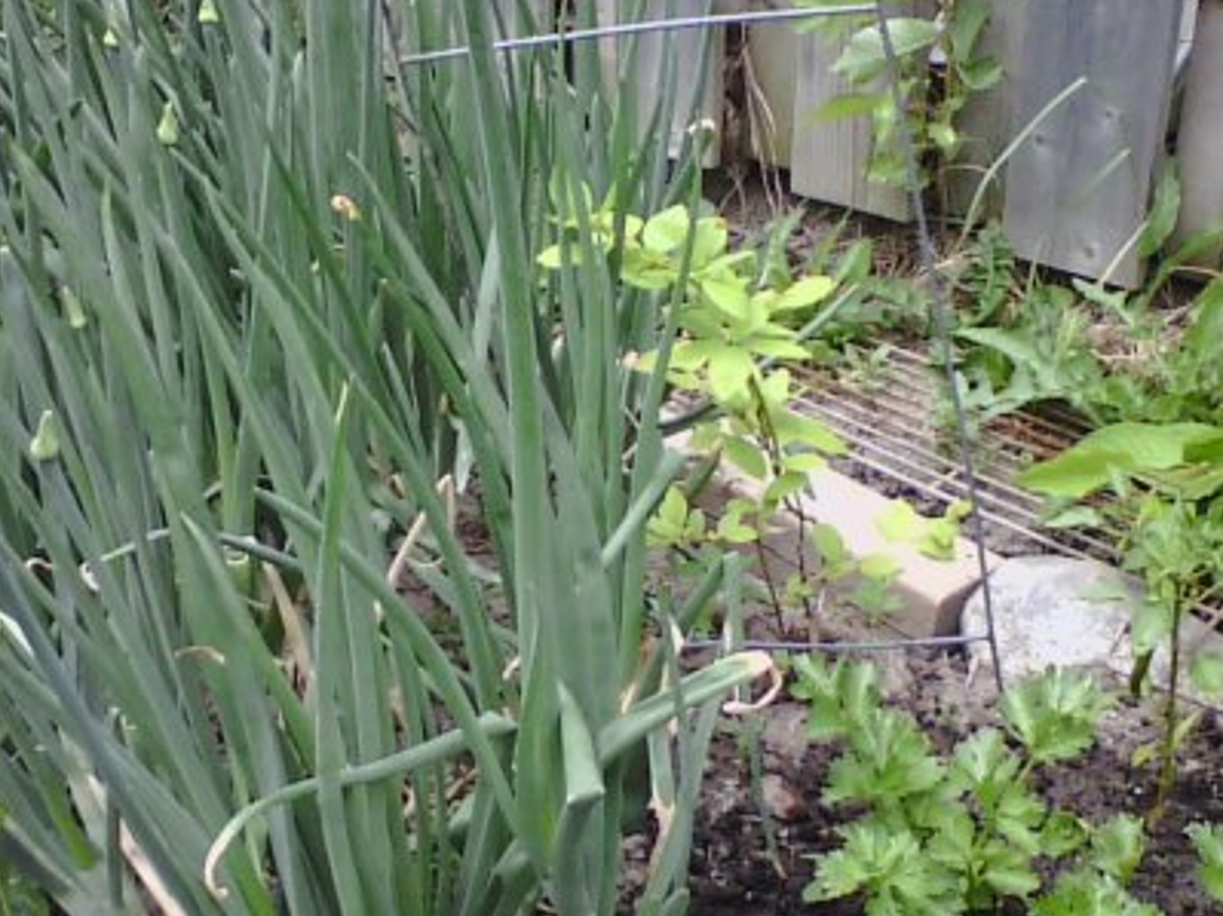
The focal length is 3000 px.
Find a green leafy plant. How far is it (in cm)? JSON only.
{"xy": [740, 399], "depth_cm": 205.4}
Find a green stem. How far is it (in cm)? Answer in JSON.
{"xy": [1169, 718], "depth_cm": 212.4}
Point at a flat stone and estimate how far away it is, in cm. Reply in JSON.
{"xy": [1095, 626], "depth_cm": 249.4}
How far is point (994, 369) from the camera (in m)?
3.001
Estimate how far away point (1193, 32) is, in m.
3.064
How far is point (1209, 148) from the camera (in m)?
3.064
